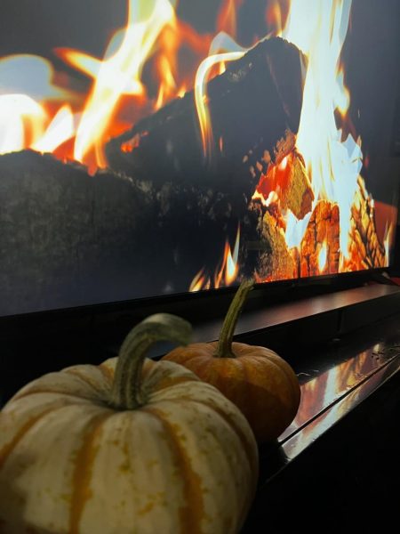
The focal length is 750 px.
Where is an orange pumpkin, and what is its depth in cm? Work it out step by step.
Location: (245, 375)
Endpoints: (217, 343), (288, 424)
Apparent size = √((288 - 217)² + (424 - 343)²) = 108 px
Actual size ≈ 5.8 cm
Distance from the camera = focal length × actual size / apparent size = 750 × 5.8 / 108 = 40.3 cm
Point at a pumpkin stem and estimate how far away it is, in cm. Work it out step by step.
Location: (137, 355)
Endpoints: (112, 405), (170, 314)
Apparent size = √((170 - 112)² + (405 - 314)²) = 108 px
Actual size ≈ 4.5 cm
Distance from the camera = focal length × actual size / apparent size = 750 × 4.5 / 108 = 31.2 cm
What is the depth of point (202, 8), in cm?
55.6
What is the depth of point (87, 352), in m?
0.497
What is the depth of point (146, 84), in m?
0.507
